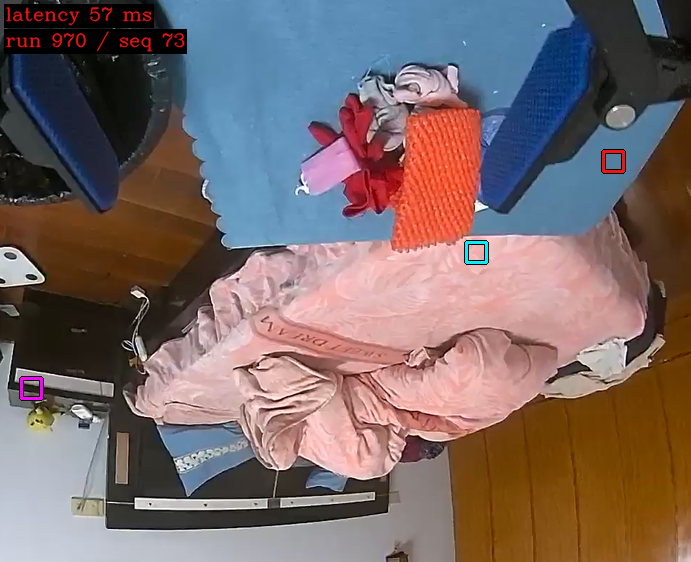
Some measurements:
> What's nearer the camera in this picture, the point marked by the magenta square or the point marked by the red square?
the point marked by the red square
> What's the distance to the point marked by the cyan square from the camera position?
805 mm
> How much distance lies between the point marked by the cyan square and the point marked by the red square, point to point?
339 mm
